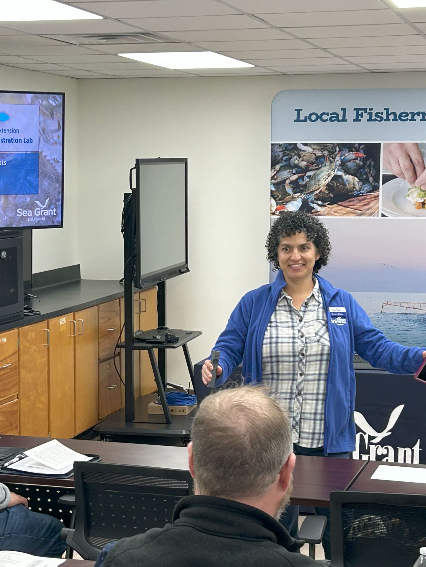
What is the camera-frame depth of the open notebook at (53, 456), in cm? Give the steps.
Edges: (12, 459), (91, 458)
Actual span parallel to the image plane ≈ 29.5 cm
Span in pixels = sqrt((91 - 12)^2 + (459 - 458)^2) = 79 px
Focal length ≈ 900 px
Distance = focal length * actual span / span in pixels = 900 * 29.5 / 79 = 336.1 cm
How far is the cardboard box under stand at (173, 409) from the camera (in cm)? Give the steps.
Edges: (148, 404), (196, 407)
Actual span parallel to the image plane ≈ 34.5 cm
Span in pixels = sqrt((196 - 148)^2 + (407 - 404)^2) = 48 px
Distance = focal length * actual span / span in pixels = 900 * 34.5 / 48 = 646.9 cm
